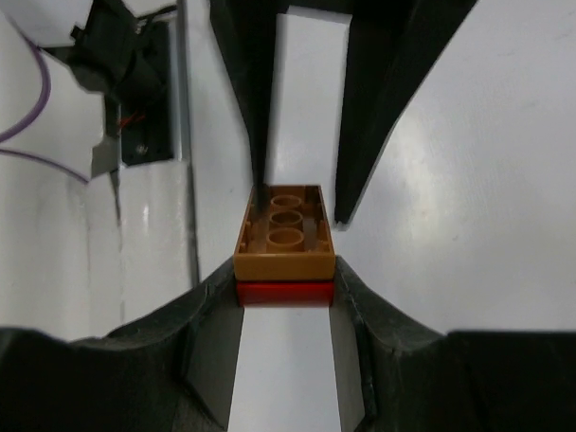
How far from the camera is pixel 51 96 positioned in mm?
548

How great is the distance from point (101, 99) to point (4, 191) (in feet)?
0.628

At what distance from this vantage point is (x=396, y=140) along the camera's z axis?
40.7 cm

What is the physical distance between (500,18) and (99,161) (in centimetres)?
52.0

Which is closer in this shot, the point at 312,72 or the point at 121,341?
the point at 121,341

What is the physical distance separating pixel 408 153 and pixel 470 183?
0.232 ft

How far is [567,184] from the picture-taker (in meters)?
0.356

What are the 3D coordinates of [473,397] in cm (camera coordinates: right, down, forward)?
(1.6, 1.5, 3.1)

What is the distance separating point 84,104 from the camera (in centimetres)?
53.2

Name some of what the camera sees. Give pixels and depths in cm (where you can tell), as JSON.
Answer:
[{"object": "orange-brown brick", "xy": [285, 236], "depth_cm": 13.4}, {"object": "red brick", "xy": [284, 294], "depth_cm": 12.1}, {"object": "purple cable", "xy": [46, 87]}]

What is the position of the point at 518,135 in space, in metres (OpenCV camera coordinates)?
(0.240, -0.084, 0.376)

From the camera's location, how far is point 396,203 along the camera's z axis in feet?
1.291

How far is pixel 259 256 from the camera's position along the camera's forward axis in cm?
11.6

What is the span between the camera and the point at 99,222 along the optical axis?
48.1 cm

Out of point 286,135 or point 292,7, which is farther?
point 286,135

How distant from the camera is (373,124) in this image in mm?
105

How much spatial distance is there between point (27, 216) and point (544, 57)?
0.667 m
